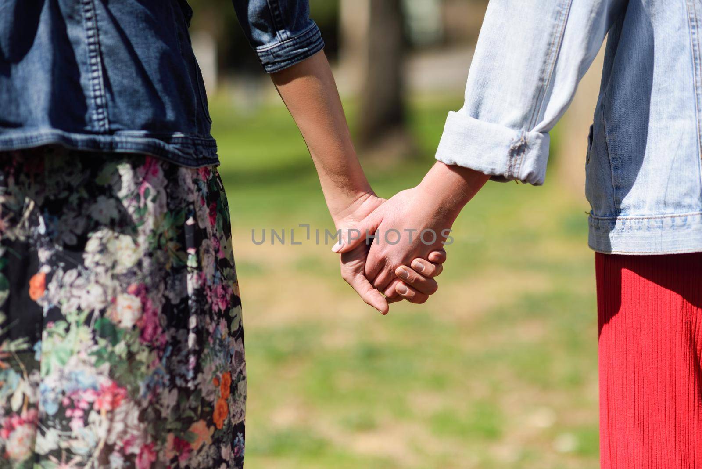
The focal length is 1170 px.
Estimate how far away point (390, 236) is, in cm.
152.1
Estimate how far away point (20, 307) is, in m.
1.226
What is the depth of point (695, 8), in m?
1.286
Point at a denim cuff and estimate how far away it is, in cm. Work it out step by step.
Pixel: (493, 149)
Edge pixels: (442, 135), (546, 164)
Size in pixels = sqrt((546 - 442)^2 + (164 - 135)^2) = 108 px
Actual size: about 12.5 cm
Distance from the camera = focal length * actual size / size in pixels = 1170 * 12.5 / 108 = 135.4 cm
